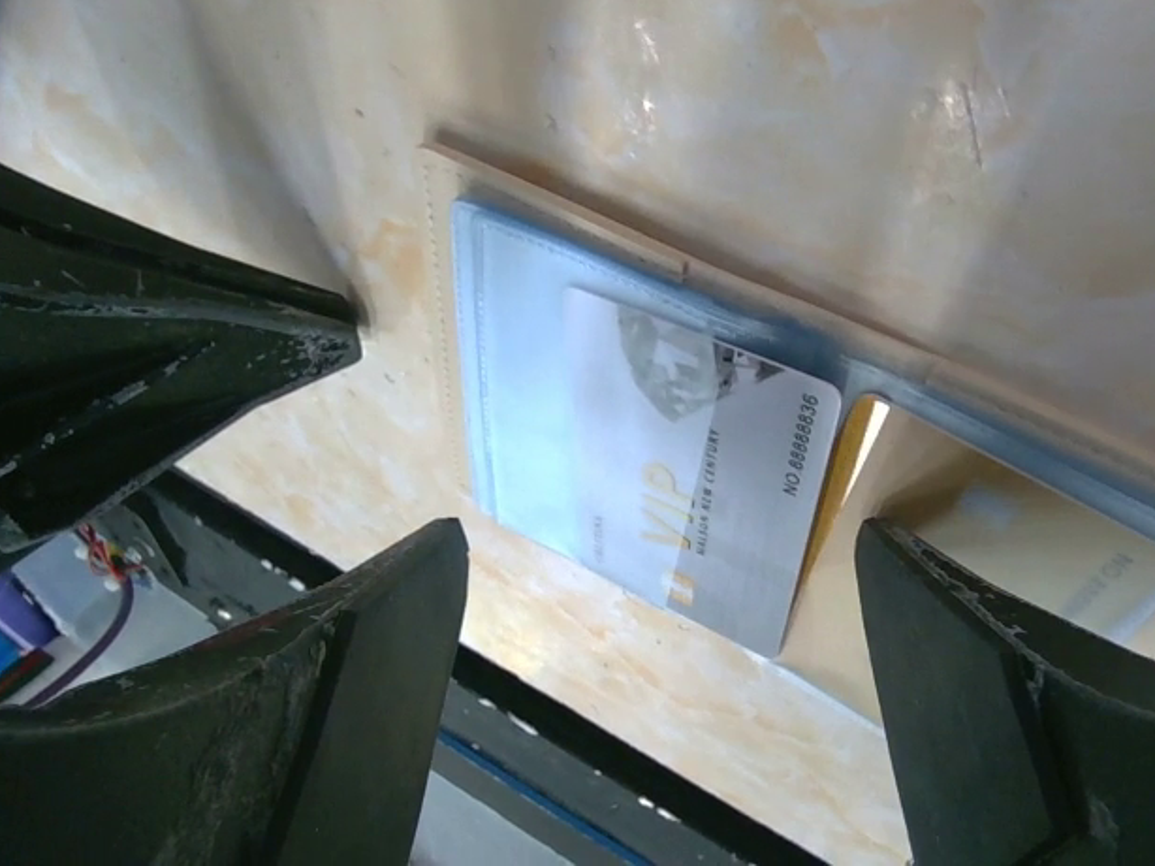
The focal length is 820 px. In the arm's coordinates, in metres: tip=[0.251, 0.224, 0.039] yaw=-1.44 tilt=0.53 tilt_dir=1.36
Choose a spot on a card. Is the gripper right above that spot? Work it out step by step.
Card: at (702, 424)
Where the gripper would land: (717, 460)
Gap right in the image ~ -0.003 m
Gap up in the image ~ 0.008 m
Image right, in the arm's axes = (cos(yaw), sin(yaw)) = (cos(-1.44), sin(-1.44)) = (0.130, -0.991)
Image up, in the arm's axes = (-sin(yaw), cos(yaw)) = (0.991, 0.130)
Move = gap right * image right + gap up * image up = -0.003 * (0.130, -0.991) + 0.008 * (0.991, 0.130) = (0.008, 0.004) m
Target = tip + move = (0.251, 0.224) + (0.008, 0.004) = (0.259, 0.228) m
Distance to move = sqrt(0.008**2 + 0.004**2) = 0.009 m
Lined up (within 0.02 m)? 0.009 < 0.02, so yes
